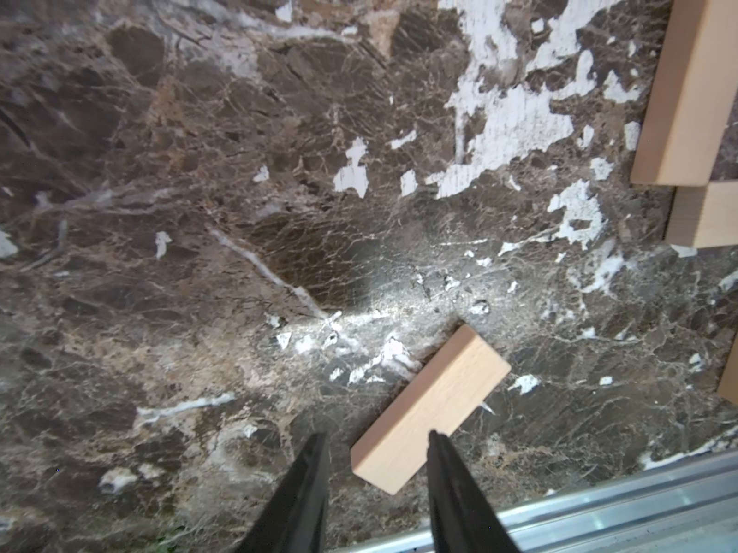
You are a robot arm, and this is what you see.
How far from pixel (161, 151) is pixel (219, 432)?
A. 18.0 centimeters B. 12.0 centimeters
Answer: B
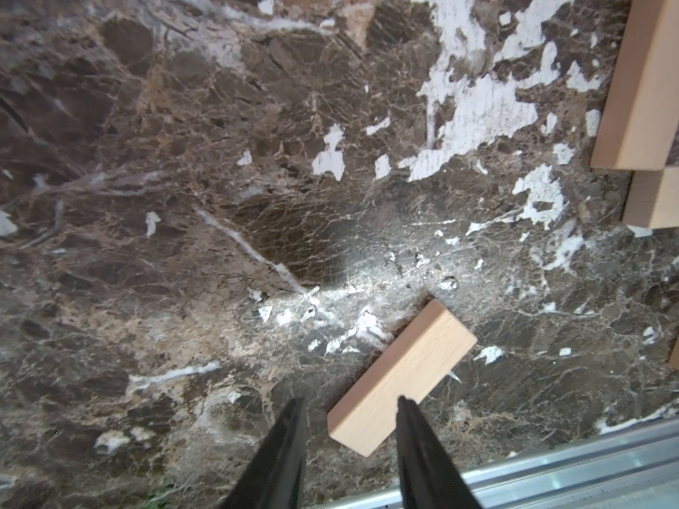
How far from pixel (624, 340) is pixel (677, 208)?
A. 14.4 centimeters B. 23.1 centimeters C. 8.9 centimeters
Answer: C
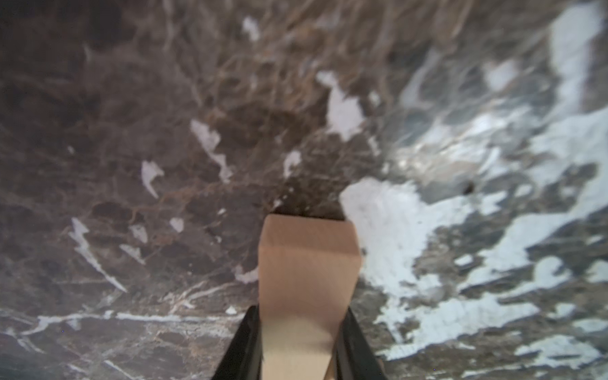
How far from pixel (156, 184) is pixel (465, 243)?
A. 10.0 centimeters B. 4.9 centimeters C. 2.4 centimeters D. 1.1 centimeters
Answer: A
